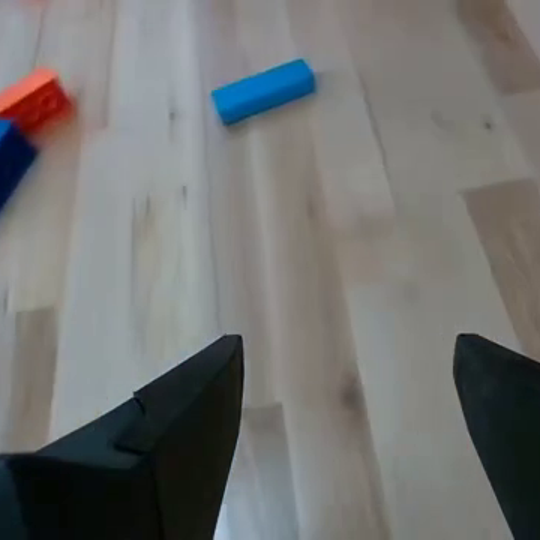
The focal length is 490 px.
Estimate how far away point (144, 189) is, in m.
0.341
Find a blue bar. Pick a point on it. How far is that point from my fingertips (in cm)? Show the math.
Where the fingertips would meet: pixel (347, 359), depth ~ 11.0 cm
Blue bar: pixel (279, 84), depth ~ 35.8 cm
Forward = object depth - fingertip depth = 35.8 - 11.0 = 24.8 cm
Right of the fingertips ~ -2.7 cm
Down from the fingertips ~ -15.9 cm
Distance = sqrt(forward**2 + right**2 + down**2) = sqrt(24.8**2 + (-2.7)**2 + (-15.9)**2) = 29.6 cm
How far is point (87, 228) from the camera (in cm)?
33.1
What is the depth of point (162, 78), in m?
0.396
